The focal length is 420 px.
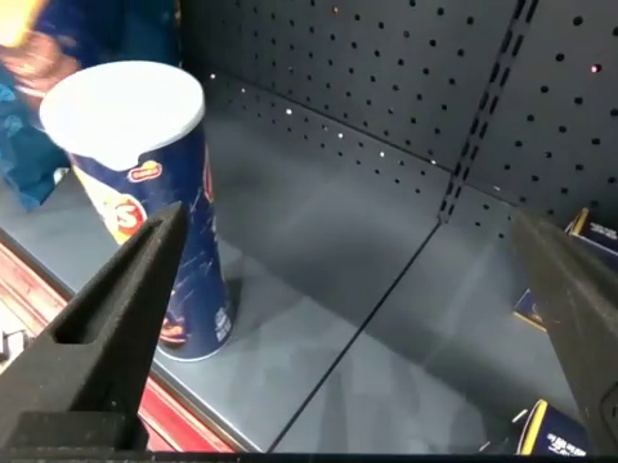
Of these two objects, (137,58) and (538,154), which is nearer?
(538,154)

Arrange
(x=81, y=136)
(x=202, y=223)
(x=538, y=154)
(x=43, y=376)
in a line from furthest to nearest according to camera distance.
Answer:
1. (x=538, y=154)
2. (x=202, y=223)
3. (x=81, y=136)
4. (x=43, y=376)

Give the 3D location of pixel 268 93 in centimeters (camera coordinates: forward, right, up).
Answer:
(49.8, -4.7, 16.3)

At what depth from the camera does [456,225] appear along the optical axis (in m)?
0.447

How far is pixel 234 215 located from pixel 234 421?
0.694 feet

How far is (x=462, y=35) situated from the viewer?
13.19 inches

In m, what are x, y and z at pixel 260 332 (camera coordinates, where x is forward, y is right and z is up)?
(0.356, -0.040, -0.084)

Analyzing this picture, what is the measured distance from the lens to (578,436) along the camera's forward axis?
20.9 centimetres

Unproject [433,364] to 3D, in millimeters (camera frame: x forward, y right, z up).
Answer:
(344, 102, -109)

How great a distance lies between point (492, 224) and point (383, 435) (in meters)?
0.235

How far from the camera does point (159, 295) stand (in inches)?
4.03

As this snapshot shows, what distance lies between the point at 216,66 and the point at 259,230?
23.4 centimetres

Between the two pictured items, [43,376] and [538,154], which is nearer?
[43,376]

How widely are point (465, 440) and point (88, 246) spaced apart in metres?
0.373

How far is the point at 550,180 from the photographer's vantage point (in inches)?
14.26

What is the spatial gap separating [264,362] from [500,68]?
0.302 metres

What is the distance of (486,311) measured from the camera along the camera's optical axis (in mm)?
380

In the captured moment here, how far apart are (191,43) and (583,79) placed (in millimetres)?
433

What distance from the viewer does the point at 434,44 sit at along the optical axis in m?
0.356

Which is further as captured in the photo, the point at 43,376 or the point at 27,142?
the point at 27,142

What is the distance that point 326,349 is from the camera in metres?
0.348

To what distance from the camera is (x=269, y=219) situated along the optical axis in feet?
1.464

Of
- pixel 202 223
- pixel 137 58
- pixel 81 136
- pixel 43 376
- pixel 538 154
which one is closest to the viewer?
pixel 43 376
